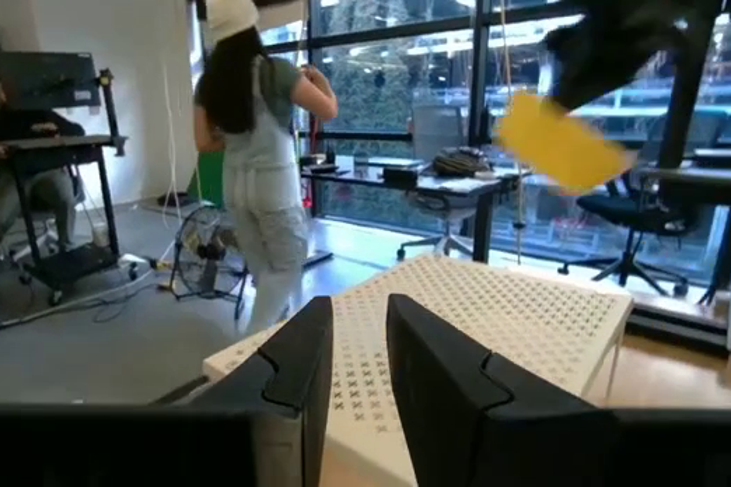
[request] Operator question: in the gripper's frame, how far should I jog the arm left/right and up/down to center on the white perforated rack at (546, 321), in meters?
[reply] 0.179 meters to the right, 0.134 meters down
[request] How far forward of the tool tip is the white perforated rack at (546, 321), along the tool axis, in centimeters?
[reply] 23.1 centimeters
